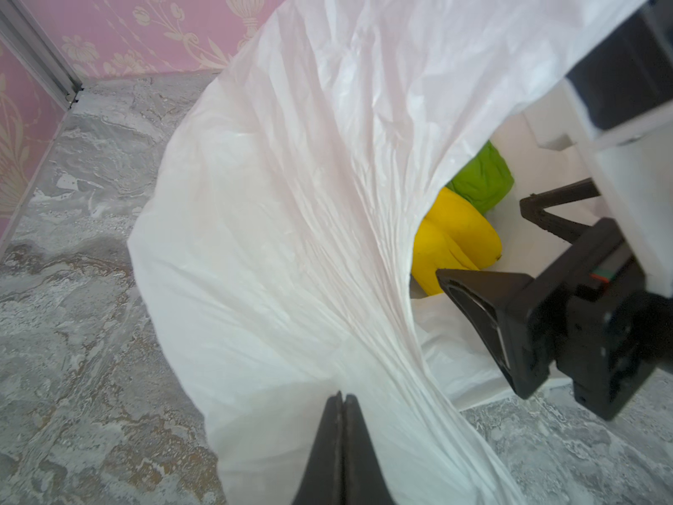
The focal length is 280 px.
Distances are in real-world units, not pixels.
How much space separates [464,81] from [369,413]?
10.6 cm

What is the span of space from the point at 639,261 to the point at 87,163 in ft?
1.75

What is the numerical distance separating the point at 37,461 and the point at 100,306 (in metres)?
0.12

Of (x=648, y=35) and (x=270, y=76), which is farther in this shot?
(x=270, y=76)

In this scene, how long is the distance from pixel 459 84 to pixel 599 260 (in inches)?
3.66

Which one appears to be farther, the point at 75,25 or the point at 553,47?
the point at 75,25

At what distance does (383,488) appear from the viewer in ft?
0.20

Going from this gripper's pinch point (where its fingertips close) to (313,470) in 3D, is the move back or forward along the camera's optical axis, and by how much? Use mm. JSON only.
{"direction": "back", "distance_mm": 29}

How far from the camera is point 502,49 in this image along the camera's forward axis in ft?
0.26

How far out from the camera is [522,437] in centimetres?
23.2

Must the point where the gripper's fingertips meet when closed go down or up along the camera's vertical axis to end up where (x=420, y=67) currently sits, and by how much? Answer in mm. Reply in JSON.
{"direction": "up", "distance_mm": 107}

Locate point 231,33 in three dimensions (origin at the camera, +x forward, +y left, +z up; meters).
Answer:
(0.460, 0.171, 0.334)

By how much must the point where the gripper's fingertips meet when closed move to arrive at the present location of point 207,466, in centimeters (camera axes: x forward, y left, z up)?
(13.3, 10.2, -10.8)

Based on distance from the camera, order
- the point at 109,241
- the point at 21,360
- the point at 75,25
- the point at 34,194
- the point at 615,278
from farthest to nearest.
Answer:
the point at 75,25
the point at 34,194
the point at 109,241
the point at 21,360
the point at 615,278

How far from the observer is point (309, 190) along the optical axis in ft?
0.40

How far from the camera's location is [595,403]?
0.414 feet

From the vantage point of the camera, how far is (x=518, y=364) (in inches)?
5.19

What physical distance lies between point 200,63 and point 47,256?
1.203ft

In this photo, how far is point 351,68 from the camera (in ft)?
0.36

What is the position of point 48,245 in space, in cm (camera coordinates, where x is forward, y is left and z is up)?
(32.2, 32.0, 0.7)

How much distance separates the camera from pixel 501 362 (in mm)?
156

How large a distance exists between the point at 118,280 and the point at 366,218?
31.0 cm

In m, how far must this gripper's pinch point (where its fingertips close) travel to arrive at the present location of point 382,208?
0.07

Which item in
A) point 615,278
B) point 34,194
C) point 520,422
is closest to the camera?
point 615,278

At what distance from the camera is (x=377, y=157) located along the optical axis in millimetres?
108

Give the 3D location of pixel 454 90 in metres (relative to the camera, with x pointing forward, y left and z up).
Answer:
(0.090, -0.038, 0.049)

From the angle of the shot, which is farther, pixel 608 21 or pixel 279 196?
pixel 279 196
